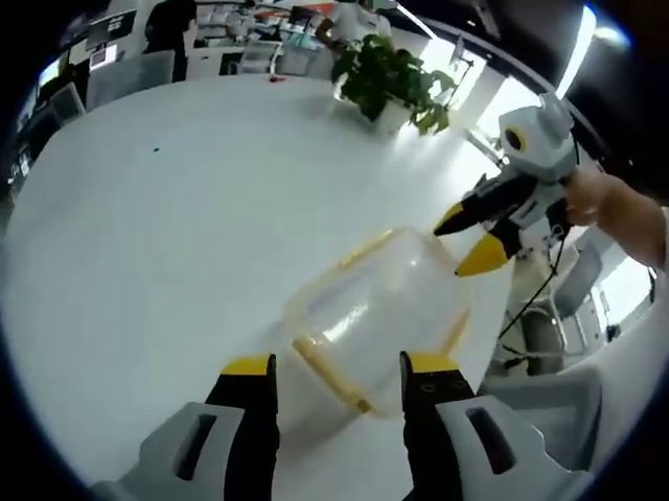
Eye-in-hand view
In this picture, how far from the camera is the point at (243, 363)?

around 8.8 cm

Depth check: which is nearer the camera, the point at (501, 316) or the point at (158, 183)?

the point at (158, 183)

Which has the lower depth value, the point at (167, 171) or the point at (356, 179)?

the point at (167, 171)

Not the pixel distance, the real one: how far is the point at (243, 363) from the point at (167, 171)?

around 30.8 cm

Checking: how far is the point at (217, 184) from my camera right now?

around 25.8 cm

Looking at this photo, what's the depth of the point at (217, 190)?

around 25.2 cm

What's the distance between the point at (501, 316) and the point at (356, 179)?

around 36.1 cm

